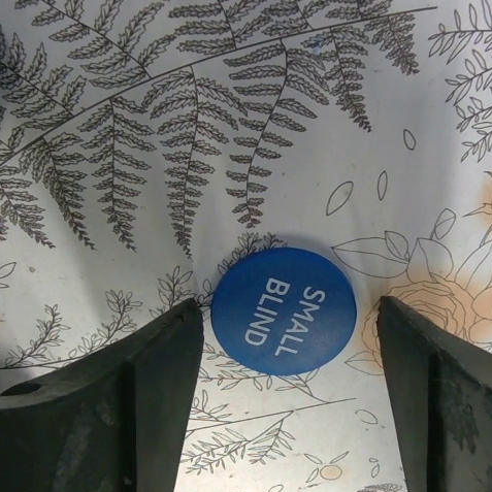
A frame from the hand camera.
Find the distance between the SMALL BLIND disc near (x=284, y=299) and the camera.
It's roughly 14.7 centimeters from the lens.
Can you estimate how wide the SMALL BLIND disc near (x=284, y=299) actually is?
About 4.9 centimeters.
